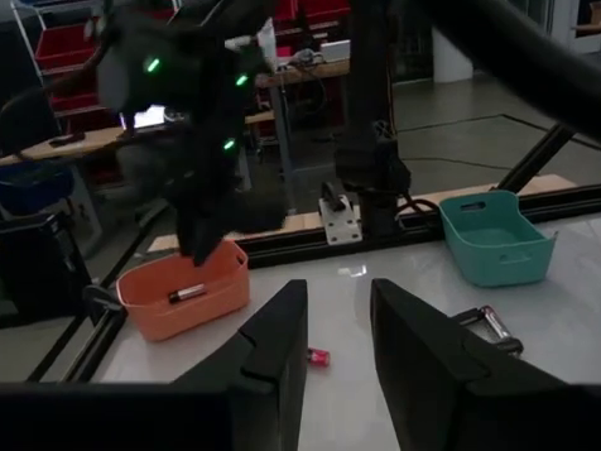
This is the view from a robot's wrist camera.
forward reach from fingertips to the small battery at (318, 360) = 23.4 cm
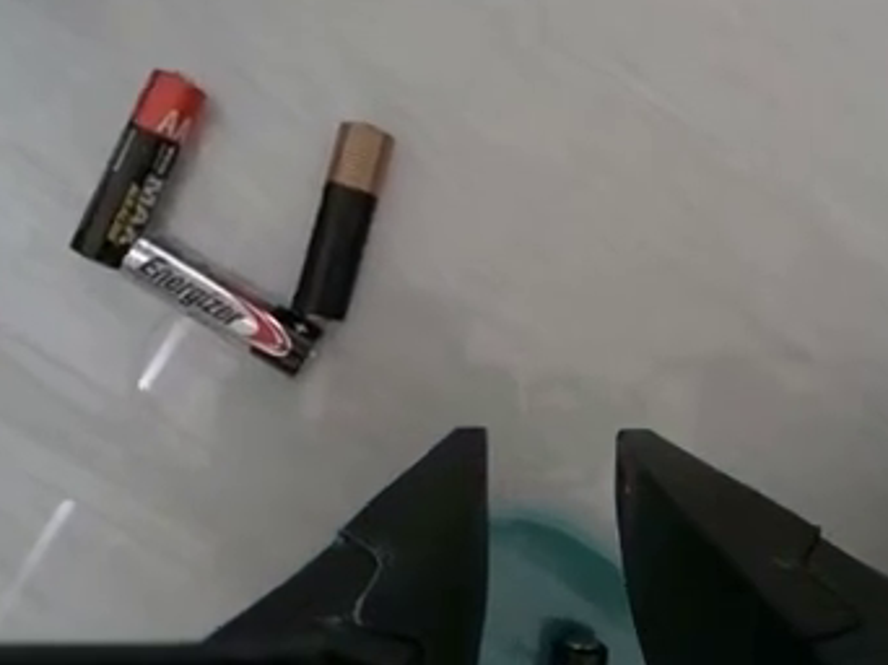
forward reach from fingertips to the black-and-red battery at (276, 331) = 9.5 cm
